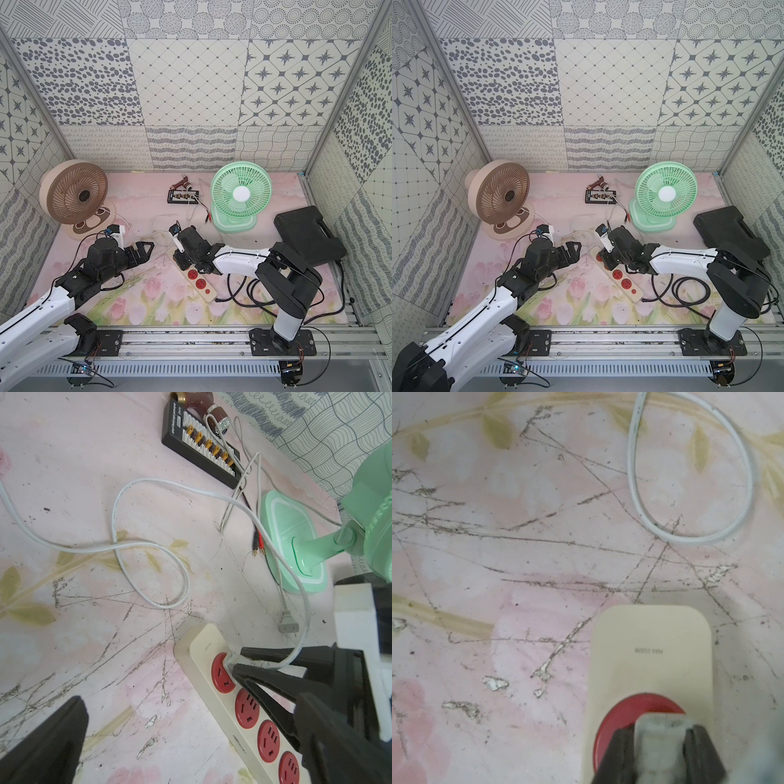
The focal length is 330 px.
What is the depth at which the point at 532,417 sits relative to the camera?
0.648ft

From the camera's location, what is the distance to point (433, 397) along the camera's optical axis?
224 millimetres

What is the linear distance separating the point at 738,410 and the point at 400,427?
0.206 meters

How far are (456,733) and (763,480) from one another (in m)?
0.184

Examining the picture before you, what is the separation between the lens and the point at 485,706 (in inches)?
6.71

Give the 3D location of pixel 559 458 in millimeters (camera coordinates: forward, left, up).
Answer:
(186, 14, 68)

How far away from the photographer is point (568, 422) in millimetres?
189

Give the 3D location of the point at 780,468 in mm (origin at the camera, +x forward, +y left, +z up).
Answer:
(145, -96, 56)

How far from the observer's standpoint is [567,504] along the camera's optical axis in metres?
0.179

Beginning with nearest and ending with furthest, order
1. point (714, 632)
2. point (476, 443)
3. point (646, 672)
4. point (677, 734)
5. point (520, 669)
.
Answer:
point (677, 734) < point (646, 672) < point (714, 632) < point (520, 669) < point (476, 443)

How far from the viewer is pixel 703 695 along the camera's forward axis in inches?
4.49

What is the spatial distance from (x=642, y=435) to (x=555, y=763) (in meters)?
0.155

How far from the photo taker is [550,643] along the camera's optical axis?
16.6 centimetres

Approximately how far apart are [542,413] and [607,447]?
0.047m

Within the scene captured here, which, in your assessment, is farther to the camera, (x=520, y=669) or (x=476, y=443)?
(x=476, y=443)

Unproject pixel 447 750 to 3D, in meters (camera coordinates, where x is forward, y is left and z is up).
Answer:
(0.172, 0.060, -0.067)

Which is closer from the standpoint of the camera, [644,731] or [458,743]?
[644,731]

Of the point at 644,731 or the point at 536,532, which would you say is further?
the point at 536,532

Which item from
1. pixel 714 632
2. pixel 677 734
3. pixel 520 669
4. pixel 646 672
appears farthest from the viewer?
pixel 520 669

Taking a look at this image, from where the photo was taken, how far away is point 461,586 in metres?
0.188

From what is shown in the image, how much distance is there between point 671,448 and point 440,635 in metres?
0.148

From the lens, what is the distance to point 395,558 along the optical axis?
204mm

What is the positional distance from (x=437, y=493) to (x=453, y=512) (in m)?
0.016
